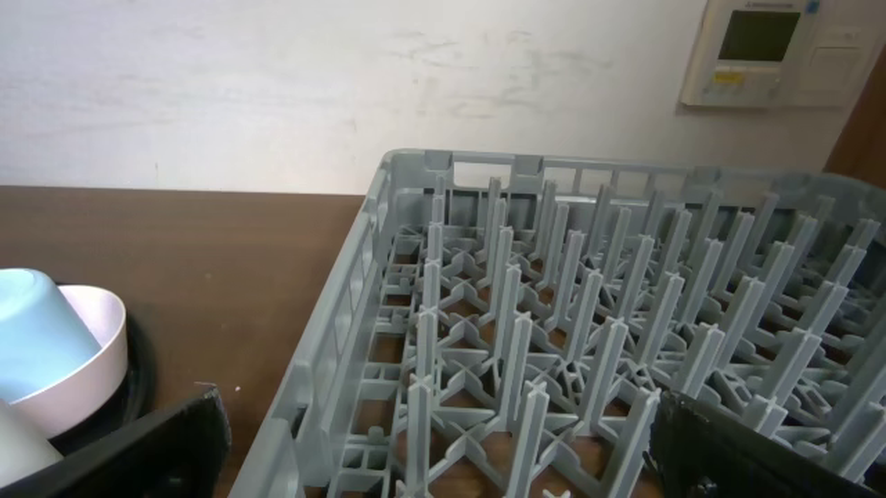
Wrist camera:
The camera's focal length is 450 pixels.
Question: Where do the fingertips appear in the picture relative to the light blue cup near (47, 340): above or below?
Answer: Below.

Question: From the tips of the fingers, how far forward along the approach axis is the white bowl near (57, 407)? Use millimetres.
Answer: 125 mm.

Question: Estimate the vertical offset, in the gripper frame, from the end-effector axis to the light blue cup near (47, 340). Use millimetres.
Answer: Down 87 mm.

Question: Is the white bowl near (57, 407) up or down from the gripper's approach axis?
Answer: Down.

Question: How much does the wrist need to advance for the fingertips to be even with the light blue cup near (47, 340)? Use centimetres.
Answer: 14.0 cm.

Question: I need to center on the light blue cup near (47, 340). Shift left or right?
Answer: Left.

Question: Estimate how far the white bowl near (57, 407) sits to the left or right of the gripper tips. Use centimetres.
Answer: Left 22.5 cm.

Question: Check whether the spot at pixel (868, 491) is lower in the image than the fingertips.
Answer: Yes.

